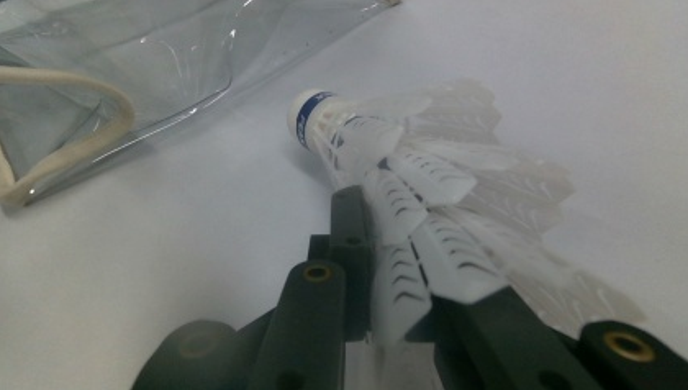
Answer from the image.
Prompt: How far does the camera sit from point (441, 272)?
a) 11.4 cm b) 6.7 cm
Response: b

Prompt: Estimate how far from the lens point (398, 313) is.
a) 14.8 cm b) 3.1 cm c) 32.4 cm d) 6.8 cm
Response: d

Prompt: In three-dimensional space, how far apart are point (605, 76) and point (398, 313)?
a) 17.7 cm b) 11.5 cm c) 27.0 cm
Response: a

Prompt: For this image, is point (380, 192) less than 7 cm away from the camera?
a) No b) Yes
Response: a

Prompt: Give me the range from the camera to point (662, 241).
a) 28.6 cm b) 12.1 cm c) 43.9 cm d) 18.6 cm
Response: b

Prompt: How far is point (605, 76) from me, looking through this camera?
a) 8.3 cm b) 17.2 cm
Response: b

